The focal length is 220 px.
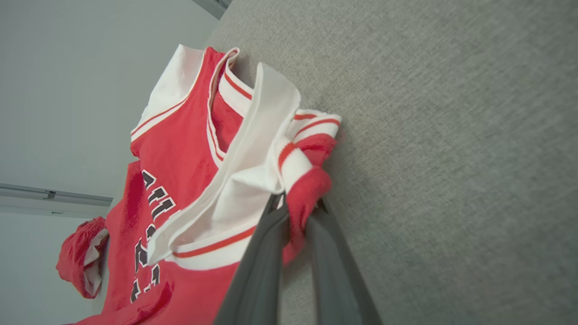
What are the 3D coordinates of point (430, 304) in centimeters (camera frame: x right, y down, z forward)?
(5.6, 5.7, 8.6)

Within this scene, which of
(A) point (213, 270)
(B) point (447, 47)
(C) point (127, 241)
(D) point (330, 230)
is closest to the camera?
(D) point (330, 230)

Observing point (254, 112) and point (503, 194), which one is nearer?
point (503, 194)

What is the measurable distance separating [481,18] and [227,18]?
28.2 centimetres

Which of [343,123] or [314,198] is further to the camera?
[343,123]

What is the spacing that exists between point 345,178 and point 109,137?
0.986 meters

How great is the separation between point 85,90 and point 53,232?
1.878ft

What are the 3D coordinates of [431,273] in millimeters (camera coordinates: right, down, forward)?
(57, 45, 87)

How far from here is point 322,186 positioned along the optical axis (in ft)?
0.257

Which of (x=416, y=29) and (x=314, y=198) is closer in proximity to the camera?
(x=314, y=198)

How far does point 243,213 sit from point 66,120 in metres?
0.939

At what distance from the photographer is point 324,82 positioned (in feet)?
0.444

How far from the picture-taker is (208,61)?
242mm

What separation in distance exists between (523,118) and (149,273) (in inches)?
12.35

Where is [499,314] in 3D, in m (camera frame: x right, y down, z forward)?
(0.074, 0.054, 0.073)

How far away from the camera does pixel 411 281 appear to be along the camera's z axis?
0.090 m

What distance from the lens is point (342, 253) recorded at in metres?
0.063

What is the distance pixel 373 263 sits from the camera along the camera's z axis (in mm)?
100

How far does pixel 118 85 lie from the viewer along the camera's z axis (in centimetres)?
68.2

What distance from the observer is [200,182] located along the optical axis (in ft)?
0.627

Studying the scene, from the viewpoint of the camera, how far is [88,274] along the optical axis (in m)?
0.387

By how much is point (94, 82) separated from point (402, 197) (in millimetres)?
883

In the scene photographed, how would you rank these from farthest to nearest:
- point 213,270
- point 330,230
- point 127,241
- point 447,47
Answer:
point 127,241, point 213,270, point 447,47, point 330,230
